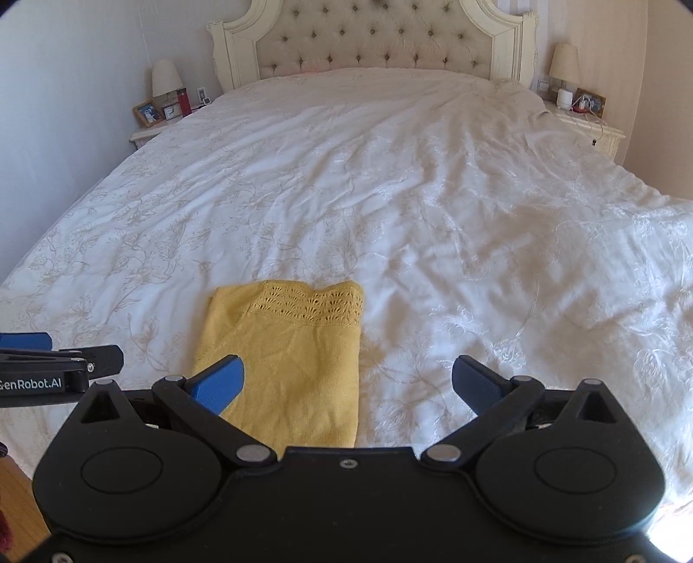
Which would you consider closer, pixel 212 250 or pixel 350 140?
pixel 212 250

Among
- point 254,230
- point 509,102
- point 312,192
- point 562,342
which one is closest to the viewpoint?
point 562,342

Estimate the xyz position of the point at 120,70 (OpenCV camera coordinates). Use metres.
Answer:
(-1.403, -1.303, 1.247)

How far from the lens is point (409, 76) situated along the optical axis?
49.35 inches

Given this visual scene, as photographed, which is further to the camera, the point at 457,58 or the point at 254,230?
the point at 457,58

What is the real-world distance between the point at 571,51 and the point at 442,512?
2.14 meters

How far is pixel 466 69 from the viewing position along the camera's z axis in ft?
4.62

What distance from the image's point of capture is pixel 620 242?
35.4 cm

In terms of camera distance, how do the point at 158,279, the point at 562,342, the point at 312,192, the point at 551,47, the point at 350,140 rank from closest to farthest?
the point at 562,342 < the point at 158,279 < the point at 312,192 < the point at 350,140 < the point at 551,47

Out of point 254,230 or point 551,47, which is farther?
point 551,47

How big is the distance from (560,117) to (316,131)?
51.28 inches

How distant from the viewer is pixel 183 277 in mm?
483

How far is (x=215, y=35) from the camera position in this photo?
1348 millimetres

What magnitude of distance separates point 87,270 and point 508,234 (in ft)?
2.63

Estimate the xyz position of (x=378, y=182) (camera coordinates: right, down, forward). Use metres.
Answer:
(0.057, -0.207, 0.630)

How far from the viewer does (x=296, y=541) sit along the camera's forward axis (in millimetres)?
36

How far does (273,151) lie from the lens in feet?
2.60

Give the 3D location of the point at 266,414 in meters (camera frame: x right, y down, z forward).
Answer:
(-0.086, 0.134, 0.304)

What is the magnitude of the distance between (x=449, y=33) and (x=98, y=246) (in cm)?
182.0

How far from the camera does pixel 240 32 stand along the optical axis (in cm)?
134.3

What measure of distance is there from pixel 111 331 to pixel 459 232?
0.59m

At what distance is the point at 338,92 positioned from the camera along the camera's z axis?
1153 mm

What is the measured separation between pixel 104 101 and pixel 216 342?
1.90 metres
